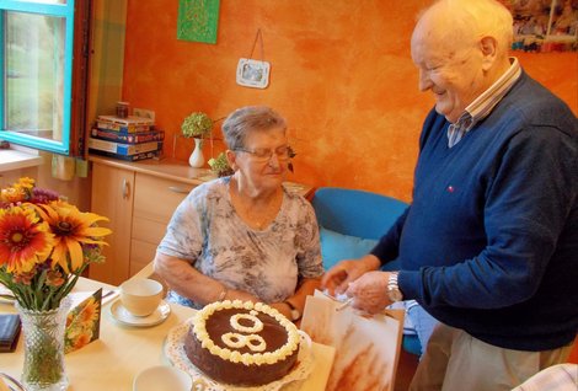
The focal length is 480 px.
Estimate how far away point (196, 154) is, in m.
2.876
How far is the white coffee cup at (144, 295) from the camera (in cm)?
122.9
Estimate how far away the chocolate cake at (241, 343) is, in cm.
108.5
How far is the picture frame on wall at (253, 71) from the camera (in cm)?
284.4
